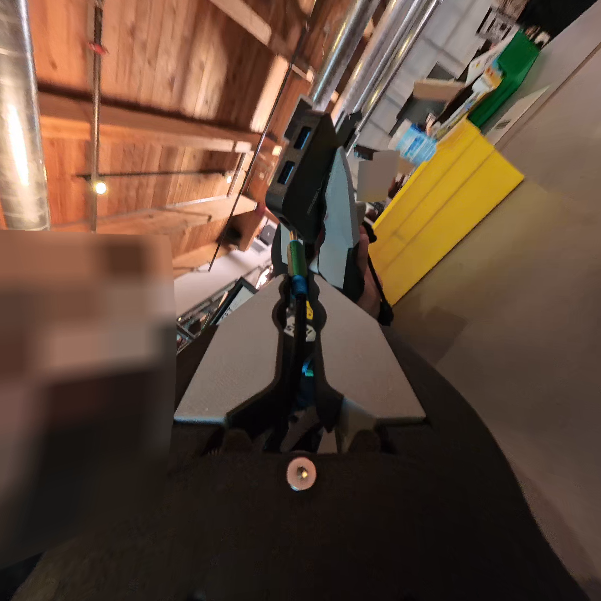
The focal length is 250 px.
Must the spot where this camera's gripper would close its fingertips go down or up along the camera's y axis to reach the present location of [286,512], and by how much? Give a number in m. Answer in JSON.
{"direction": "down", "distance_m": 0.052}

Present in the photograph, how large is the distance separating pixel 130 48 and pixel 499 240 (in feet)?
11.032

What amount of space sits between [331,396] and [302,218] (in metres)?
0.123

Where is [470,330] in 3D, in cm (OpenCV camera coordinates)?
(13.6, 2.4, 20.2)

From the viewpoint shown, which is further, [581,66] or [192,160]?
[192,160]

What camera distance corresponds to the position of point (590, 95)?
0.296 metres

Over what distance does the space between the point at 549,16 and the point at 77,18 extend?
3156 millimetres

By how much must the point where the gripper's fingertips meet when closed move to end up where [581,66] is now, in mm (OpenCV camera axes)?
(435, -348, 237)

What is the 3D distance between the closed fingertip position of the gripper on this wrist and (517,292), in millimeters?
162

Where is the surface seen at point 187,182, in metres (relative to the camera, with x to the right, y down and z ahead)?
(-1.752, -1.834, 3.903)

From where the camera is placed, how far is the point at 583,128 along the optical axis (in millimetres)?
261

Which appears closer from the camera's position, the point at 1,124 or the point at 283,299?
the point at 283,299

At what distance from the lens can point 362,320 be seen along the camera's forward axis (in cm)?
9.8

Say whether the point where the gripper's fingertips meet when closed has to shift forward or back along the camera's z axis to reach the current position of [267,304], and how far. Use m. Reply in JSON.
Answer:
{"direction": "back", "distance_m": 0.046}

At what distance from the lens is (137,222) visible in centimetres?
335.4

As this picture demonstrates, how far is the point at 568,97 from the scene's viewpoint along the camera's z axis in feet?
1.154

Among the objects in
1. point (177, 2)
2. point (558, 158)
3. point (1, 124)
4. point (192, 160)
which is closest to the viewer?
point (558, 158)

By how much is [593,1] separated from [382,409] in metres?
2.437

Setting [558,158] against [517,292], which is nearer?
[517,292]

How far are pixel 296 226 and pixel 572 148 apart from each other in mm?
306

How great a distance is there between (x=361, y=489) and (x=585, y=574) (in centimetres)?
9.4

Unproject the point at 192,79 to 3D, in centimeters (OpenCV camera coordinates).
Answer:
(-123.6, -252.8, 288.2)

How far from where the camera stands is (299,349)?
0.435 ft

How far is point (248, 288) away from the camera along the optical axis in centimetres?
84.4

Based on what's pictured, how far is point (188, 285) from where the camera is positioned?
4.820 meters

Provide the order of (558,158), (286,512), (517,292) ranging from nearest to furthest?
(286,512) → (517,292) → (558,158)

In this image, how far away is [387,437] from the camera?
2.39 inches
